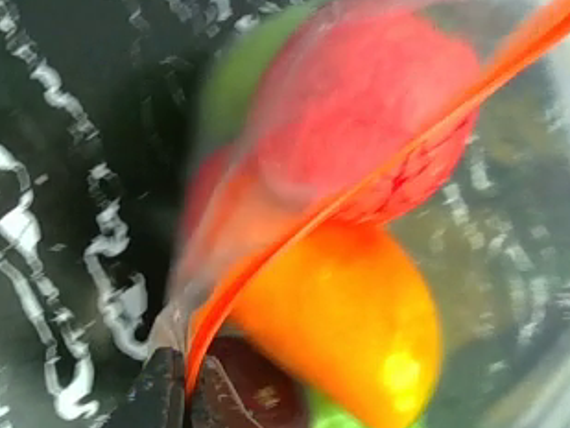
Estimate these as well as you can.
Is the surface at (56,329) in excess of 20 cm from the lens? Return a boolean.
True
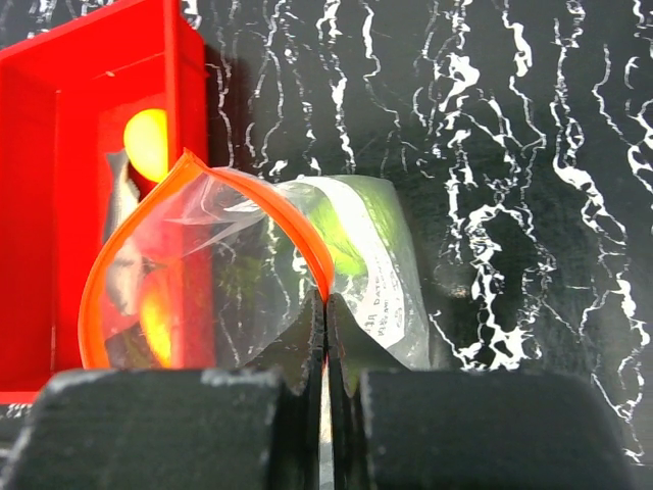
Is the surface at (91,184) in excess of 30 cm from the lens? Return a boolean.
True
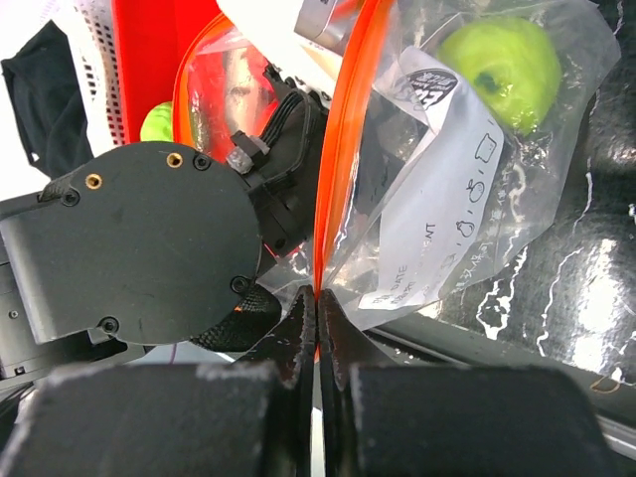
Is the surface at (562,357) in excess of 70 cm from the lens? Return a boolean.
False
